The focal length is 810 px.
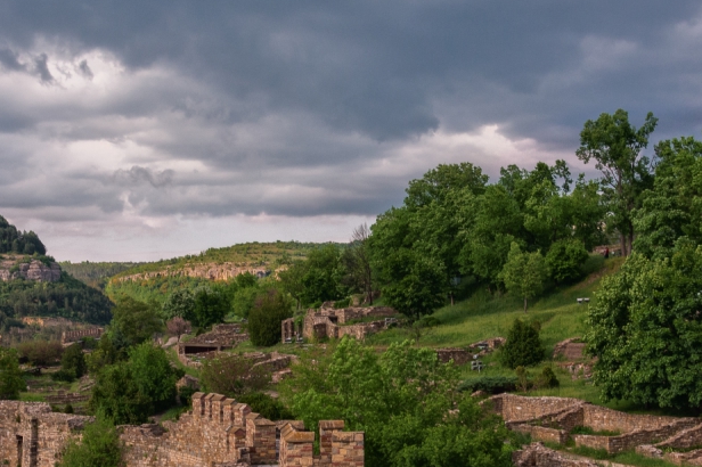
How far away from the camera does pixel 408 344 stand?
25576 mm

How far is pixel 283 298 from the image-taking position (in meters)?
72.6

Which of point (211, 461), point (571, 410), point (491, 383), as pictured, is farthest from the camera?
point (491, 383)

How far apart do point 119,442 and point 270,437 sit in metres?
6.98

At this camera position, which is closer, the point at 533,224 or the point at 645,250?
the point at 645,250

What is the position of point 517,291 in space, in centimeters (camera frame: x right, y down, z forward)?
(1190, 418, 5745)

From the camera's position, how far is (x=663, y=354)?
2981 cm

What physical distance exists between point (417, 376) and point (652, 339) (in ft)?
36.3

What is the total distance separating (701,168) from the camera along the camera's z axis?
48.5m

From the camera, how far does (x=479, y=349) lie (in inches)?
1876

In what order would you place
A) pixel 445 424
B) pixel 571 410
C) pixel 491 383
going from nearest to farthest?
pixel 445 424 → pixel 571 410 → pixel 491 383

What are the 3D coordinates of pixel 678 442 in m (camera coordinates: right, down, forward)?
(10.75, 6.86, 25.78)

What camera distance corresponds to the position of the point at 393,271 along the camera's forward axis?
6477 centimetres

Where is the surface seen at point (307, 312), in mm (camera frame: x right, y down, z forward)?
(-3758, 6963, 70076)

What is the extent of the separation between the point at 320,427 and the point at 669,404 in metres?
24.5

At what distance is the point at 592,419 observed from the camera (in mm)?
31721

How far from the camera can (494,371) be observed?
42.9m

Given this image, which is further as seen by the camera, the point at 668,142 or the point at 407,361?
the point at 668,142

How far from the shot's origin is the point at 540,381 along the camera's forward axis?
3798cm

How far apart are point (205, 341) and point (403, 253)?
17.9 m

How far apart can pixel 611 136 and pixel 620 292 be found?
32210 millimetres

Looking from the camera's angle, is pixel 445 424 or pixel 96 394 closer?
pixel 445 424

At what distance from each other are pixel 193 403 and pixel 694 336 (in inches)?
776
